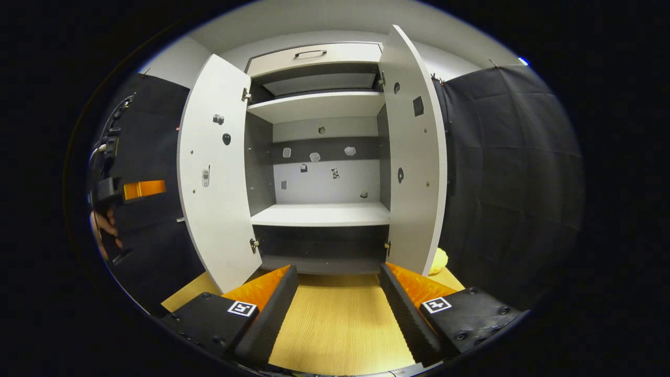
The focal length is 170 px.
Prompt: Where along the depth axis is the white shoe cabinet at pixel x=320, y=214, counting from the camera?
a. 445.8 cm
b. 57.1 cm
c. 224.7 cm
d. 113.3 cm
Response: b.

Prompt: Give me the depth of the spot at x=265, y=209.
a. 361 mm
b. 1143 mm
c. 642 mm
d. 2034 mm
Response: c.

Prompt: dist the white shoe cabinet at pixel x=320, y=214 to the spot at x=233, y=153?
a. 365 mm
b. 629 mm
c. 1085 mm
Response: a.

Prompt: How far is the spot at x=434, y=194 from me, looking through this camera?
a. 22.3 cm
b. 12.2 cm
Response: a.

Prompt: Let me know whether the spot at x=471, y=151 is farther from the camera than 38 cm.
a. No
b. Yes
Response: b.

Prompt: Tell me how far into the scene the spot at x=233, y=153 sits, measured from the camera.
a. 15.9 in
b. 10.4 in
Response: a.

